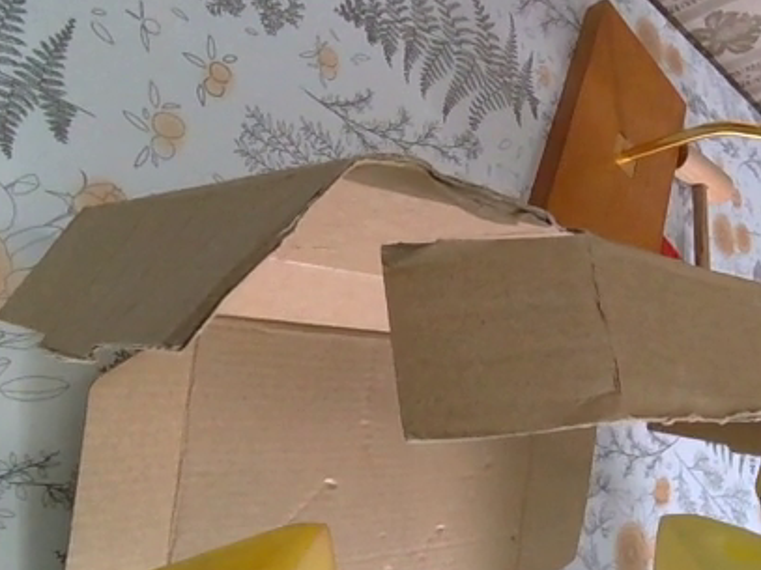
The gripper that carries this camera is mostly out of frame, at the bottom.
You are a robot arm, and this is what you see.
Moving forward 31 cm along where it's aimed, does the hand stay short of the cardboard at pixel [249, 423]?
no
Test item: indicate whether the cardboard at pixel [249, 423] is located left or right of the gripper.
left
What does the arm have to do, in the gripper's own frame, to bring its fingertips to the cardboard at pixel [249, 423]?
left by 9.0 cm / down by 9.2 cm / forward by 15.3 cm
